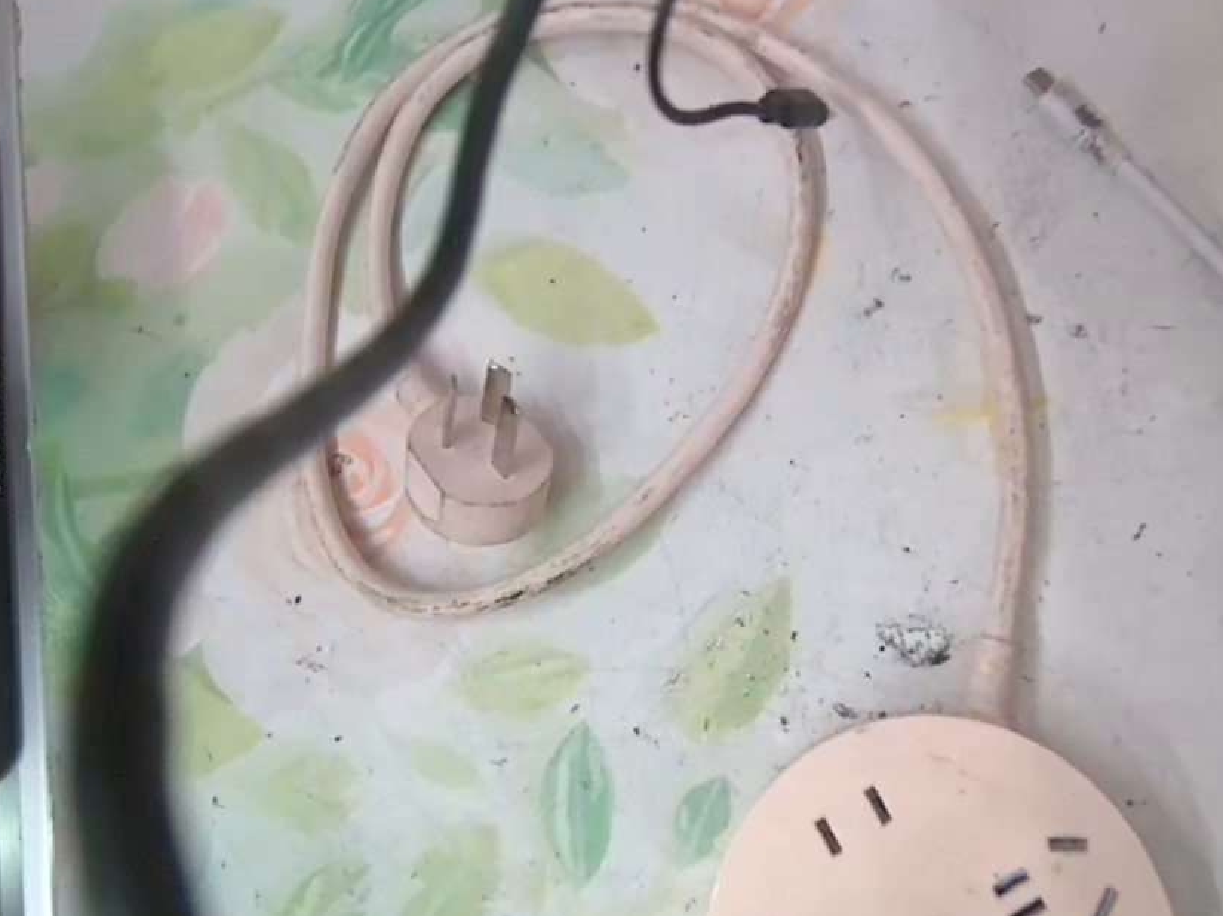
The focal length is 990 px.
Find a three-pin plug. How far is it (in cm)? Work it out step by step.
Location: (472, 478)
Endpoints: (437, 398), (517, 539)
Apparent span = √((517 − 437)² + (539 − 398)²) = 162 px
Real span ≈ 3.8 cm
Distance = focal length × real span / apparent span = 990 × 3.8 / 162 = 23.2 cm
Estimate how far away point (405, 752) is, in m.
0.264
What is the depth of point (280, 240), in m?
0.295
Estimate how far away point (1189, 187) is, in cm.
25.8
